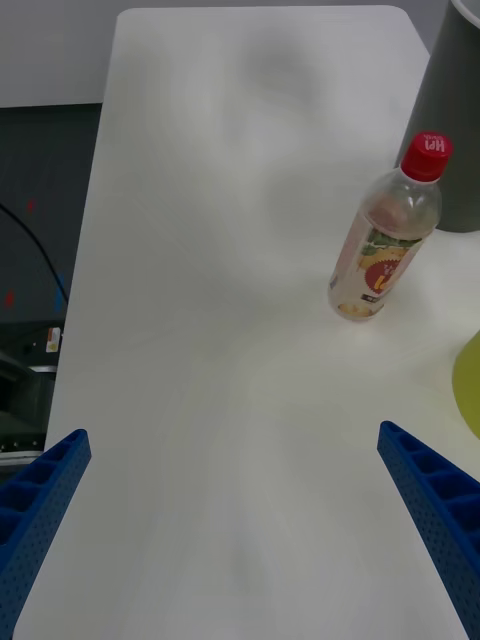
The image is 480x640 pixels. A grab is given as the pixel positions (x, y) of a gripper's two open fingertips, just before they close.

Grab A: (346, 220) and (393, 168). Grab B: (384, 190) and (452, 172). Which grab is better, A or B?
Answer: B

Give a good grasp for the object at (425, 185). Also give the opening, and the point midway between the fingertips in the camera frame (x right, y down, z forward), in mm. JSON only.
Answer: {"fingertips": [[373, 167], [449, 204]], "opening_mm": 65, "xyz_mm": [137, -108, 307]}

